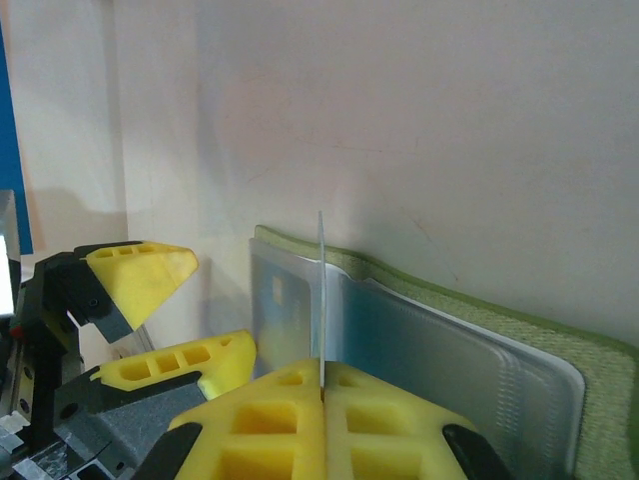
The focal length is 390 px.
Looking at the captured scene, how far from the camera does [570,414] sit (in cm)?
7.7

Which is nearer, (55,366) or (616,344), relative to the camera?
(616,344)

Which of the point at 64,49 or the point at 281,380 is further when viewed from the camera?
the point at 64,49

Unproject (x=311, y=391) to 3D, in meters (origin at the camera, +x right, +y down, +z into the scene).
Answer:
(-0.001, 0.029, 0.075)

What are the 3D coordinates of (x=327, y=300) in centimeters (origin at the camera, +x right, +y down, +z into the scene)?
(0.4, 2.3, 14.8)

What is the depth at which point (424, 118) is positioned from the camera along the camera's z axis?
103 mm

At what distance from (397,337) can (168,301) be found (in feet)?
1.125

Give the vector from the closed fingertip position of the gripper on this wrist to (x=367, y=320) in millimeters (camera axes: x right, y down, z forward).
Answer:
(15, -7, 35)

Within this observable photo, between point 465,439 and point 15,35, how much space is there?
0.682 m

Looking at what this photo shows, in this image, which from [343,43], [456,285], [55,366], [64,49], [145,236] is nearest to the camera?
[456,285]

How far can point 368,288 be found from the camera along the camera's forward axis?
0.126m

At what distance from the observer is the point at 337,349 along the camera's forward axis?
0.145 meters

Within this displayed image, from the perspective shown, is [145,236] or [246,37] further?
[145,236]

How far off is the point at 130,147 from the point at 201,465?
0.530m

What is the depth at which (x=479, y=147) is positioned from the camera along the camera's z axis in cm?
9.0

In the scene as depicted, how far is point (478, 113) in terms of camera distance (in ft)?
0.293

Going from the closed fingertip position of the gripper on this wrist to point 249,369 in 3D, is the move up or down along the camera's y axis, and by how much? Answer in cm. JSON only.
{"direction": "down", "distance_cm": 2.4}

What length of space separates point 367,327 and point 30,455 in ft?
0.449

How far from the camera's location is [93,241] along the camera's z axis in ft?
2.025

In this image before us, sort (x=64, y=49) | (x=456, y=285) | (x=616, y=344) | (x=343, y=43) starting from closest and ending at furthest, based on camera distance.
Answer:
(x=616, y=344), (x=456, y=285), (x=343, y=43), (x=64, y=49)

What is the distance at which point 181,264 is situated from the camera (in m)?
0.256

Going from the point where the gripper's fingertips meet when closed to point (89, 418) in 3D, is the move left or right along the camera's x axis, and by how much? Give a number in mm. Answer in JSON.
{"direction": "left", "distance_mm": 80}

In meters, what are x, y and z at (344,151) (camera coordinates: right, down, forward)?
(0.009, -0.030, 0.132)

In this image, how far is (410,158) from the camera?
0.354 feet

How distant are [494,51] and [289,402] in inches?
3.31

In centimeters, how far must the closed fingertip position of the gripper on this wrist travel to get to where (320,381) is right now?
1.6
